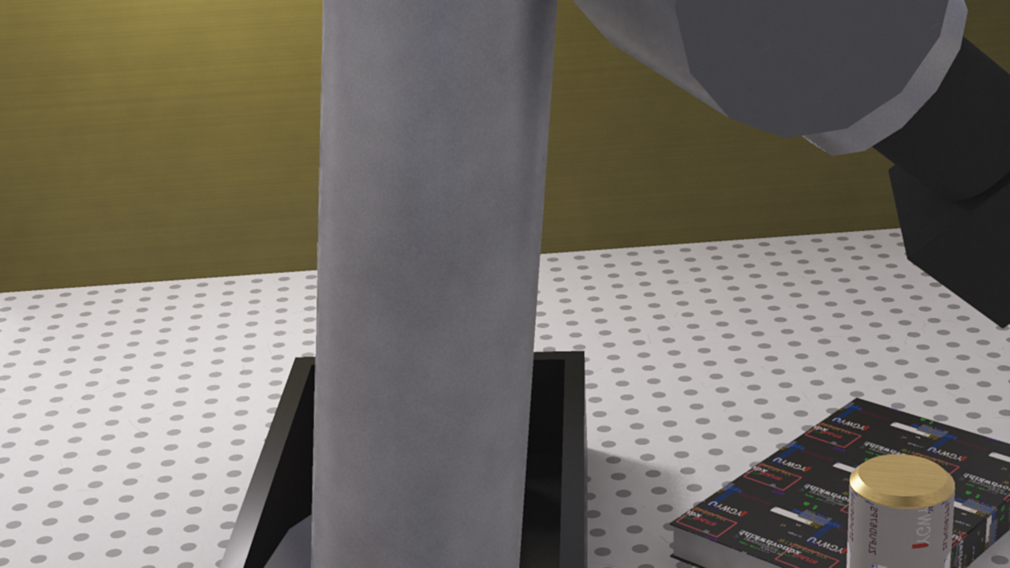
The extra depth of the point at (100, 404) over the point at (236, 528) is 33 centimeters.
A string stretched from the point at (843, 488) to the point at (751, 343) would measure 28 centimeters.
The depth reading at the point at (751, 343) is 139 centimeters.
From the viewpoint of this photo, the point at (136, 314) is 150 centimeters away.
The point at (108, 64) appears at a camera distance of 149 centimeters.
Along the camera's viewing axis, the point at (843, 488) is 112 centimeters out.
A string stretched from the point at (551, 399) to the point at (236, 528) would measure 28 centimeters.
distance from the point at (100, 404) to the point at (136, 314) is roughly 17 centimeters
